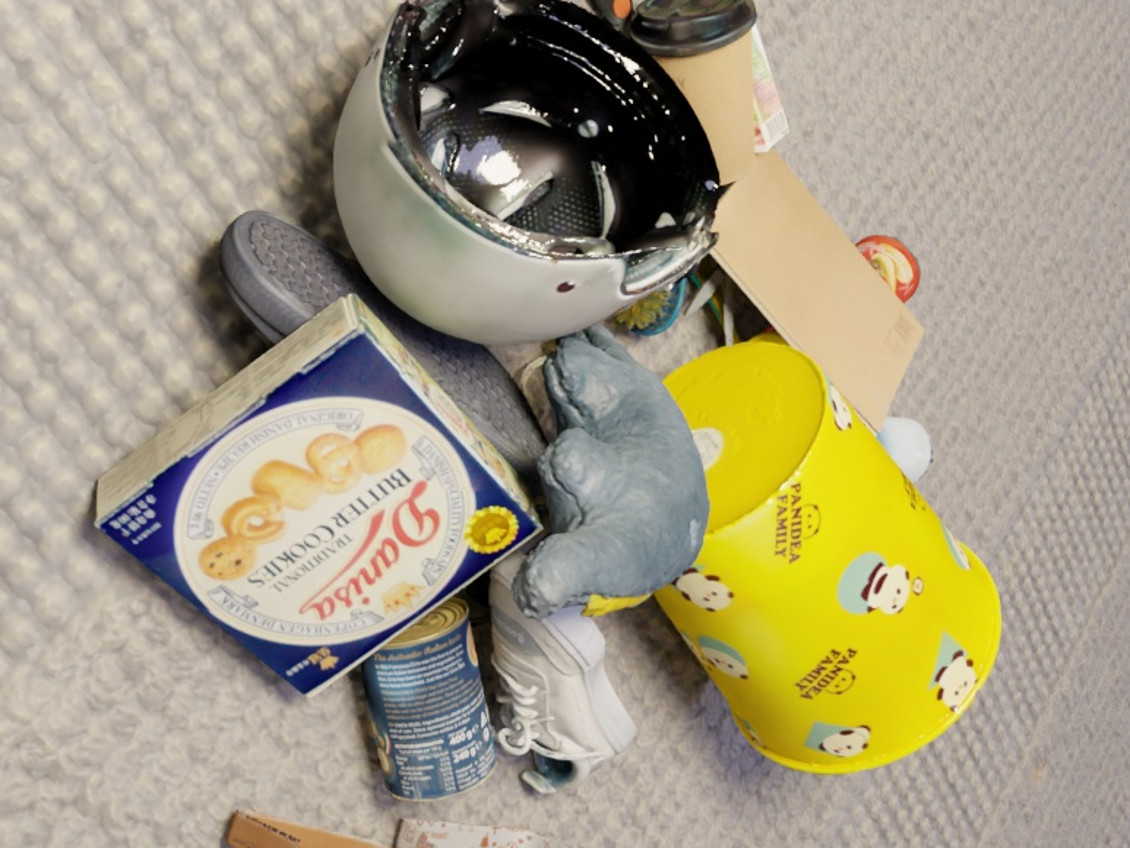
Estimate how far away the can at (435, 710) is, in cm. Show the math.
Edge pixels: (429, 613), (464, 792)
True size parallel to the image plane ≈ 11.7 cm
Apparent size = √((464 - 429)² + (792 - 613)²) = 182 px
Focal length ≈ 1340 px
Depth = focal length · true size / apparent size = 1340 · 11.7 / 182 = 86.1 cm
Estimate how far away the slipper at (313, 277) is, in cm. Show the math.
Edge pixels: (219, 242), (541, 451)
True size parallel to the image plane ≈ 23.5 cm
Apparent size = √((541 - 219)² + (451 - 242)²) = 384 px
Depth = focal length · true size / apparent size = 1340 · 23.5 / 384 = 82.0 cm
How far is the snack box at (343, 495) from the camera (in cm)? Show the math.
Edge pixels: (185, 599), (454, 401)
True size parallel to the image plane ≈ 18.9 cm
Apparent size = √((454 - 185)² + (599 - 401)²) = 334 px
Depth = focal length · true size / apparent size = 1340 · 18.9 / 334 = 75.8 cm
